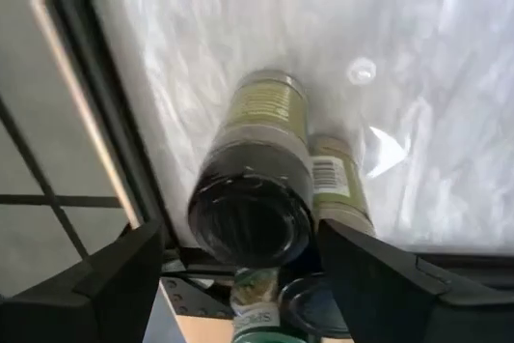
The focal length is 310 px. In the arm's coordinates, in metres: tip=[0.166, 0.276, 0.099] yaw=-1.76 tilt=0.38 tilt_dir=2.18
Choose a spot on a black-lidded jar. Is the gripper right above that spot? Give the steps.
Black-lidded jar: at (252, 209)
Spot straight below the gripper: (242, 232)
Error right in the picture ≈ 0.003 m
Error up in the picture ≈ 0.013 m
Picture right, in the arm's axes = (cos(yaw), sin(yaw)) = (cos(-1.76), sin(-1.76)) = (-0.188, -0.982)
Picture up, in the arm's axes = (-sin(yaw), cos(yaw)) = (0.982, -0.188)
Move = error right × picture right + error up × picture up = 0.003 × (-0.188, -0.982) + 0.013 × (0.982, -0.188) = (0.012, -0.005) m
New position = tip + move = (0.166, 0.276) + (0.012, -0.005) = (0.178, 0.271) m
Distance to move = √(0.012² + (-0.005)²) = 0.013 m
Lined up (within 0.02 m)? 0.013 < 0.02, so yes
